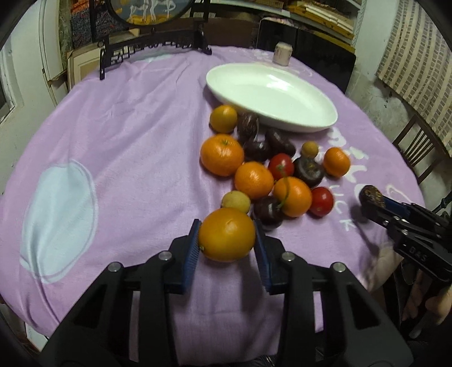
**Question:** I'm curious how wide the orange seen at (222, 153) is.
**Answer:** Close to 42 mm.

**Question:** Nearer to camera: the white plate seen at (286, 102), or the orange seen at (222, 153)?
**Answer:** The orange, it seems.

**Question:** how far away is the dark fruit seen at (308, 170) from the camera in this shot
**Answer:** I'd say 181 mm.

